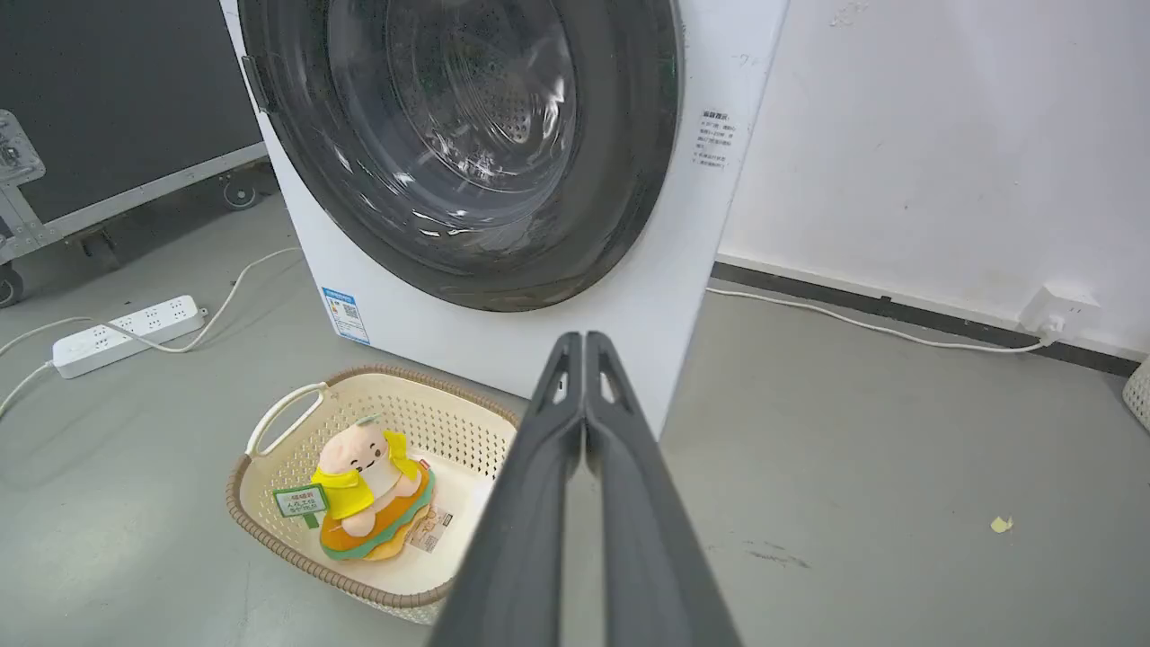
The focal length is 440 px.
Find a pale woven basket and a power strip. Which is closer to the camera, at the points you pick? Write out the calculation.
Pale woven basket: pixel (456, 425), depth: about 59.7 cm
Power strip: pixel (97, 347), depth: about 76.4 cm
Comparison: 59.7 < 76.4
Closer: pale woven basket
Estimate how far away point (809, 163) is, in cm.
84.5
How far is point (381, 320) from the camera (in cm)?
72.2
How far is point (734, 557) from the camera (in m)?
0.566
